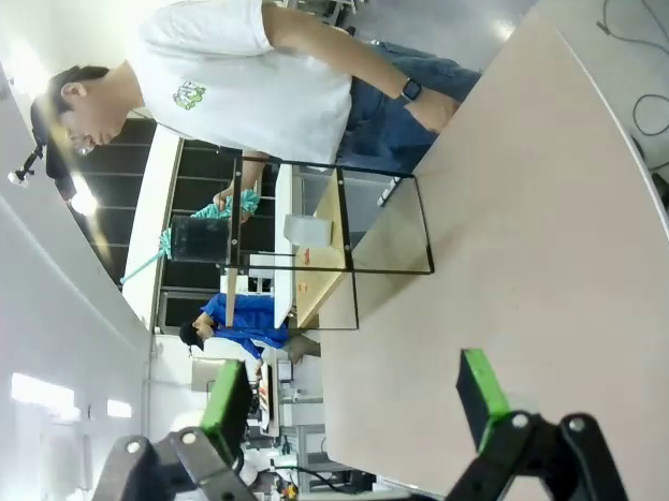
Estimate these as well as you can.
camera range to pixel (62,399) (cm) ... 239
depth at pixel (654,229) (cm) ... 25
pixel (179,306) to pixel (191,394) straight line (cm) ... 137
Euclidean pixel (654,229)–pixel (319,251) (cm) ... 57
lens-to-pixel (319,251) distance (cm) ... 73
nearer of pixel (206,96) and pixel (191,394) ... pixel (206,96)
pixel (62,399)–pixel (206,96) distance (cm) ... 299
